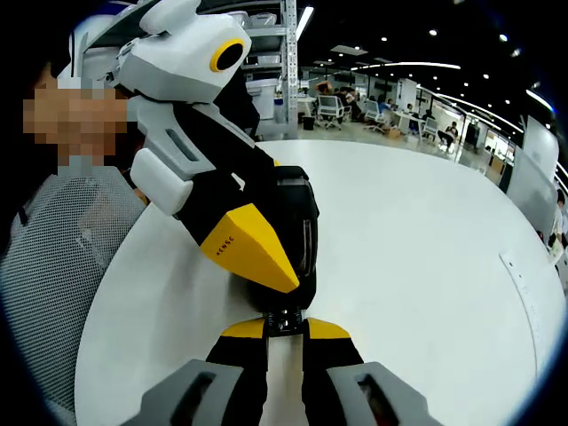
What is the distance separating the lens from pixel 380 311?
0.128 m

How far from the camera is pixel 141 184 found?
0.065m

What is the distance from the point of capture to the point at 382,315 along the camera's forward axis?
0.125 meters

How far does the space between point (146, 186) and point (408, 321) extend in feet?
0.642

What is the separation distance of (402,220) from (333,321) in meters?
0.166

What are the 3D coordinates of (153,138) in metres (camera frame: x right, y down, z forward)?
(-0.059, -0.039, 0.061)

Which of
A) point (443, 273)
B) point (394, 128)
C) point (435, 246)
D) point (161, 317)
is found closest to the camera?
point (161, 317)

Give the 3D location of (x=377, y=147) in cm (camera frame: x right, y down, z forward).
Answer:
(27.0, -23.4, 47.7)

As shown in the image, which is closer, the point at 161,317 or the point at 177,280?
the point at 161,317

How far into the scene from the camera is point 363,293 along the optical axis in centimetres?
14.4

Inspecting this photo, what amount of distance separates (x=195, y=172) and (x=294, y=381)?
13.5cm

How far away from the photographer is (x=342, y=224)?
21.6cm

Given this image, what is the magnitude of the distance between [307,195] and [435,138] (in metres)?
5.296

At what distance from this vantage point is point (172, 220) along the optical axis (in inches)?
9.01

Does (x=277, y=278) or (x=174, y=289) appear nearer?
(x=277, y=278)

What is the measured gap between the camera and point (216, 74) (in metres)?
0.086

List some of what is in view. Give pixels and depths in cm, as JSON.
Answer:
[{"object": "case", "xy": [288, 239], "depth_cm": 10.9}]

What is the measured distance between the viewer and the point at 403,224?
20.8cm
